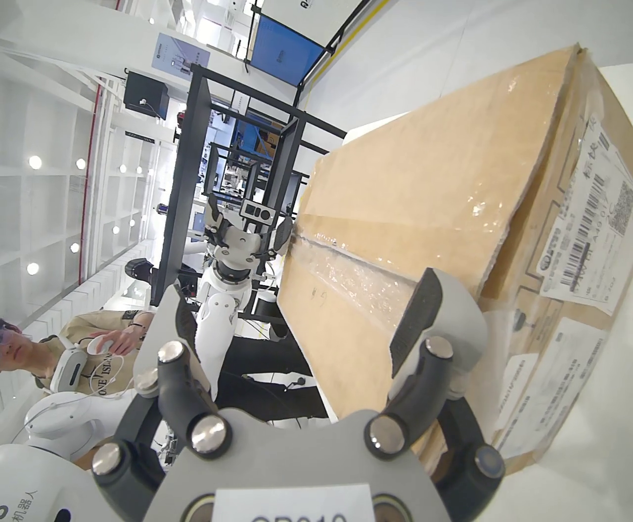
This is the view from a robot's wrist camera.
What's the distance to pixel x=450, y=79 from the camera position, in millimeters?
Approximately 1137 mm.
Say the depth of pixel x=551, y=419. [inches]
Close to 6.5 in.
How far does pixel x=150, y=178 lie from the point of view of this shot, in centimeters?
Approximately 468.3 cm.
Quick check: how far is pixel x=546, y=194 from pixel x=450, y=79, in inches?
It's about 59.9 in.
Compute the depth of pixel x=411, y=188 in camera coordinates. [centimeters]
I'd say 15.5 cm.
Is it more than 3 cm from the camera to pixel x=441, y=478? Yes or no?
yes
